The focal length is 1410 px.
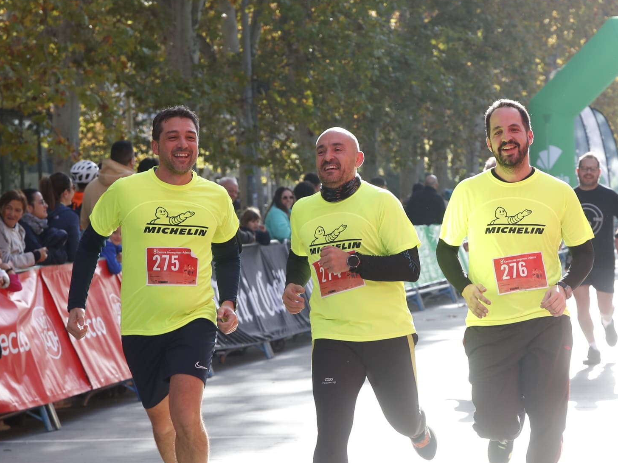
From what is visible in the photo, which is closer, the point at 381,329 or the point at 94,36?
the point at 381,329

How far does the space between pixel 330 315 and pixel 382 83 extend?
2404 cm

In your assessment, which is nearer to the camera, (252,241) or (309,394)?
(309,394)

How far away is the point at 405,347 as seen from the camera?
6022mm

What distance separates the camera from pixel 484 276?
6.22 metres

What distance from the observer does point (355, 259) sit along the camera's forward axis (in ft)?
19.1

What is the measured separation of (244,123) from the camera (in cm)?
2513

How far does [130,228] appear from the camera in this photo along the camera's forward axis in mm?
6108

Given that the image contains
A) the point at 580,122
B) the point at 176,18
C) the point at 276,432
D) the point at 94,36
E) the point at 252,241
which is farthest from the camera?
the point at 580,122

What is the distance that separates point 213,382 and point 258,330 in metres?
2.18

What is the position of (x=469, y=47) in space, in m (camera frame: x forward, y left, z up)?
(35.11, -3.99, 4.57)

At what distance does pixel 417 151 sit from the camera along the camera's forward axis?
34877mm

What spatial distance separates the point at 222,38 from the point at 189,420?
74.7 ft

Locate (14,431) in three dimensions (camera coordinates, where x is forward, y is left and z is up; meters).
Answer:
(10.26, 2.15, -1.46)

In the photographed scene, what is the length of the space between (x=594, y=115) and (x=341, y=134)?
104 ft

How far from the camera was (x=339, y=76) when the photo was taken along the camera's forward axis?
2628 cm

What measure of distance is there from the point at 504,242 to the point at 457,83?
1101 inches

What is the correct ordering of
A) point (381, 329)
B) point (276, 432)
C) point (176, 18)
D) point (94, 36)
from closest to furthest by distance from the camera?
1. point (381, 329)
2. point (276, 432)
3. point (94, 36)
4. point (176, 18)

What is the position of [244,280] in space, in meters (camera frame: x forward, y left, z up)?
(14.49, 0.66, -0.51)

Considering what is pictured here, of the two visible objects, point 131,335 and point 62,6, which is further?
point 62,6

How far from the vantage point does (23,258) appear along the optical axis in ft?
35.9

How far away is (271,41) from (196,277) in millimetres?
21992

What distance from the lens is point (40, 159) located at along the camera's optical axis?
25.9 metres
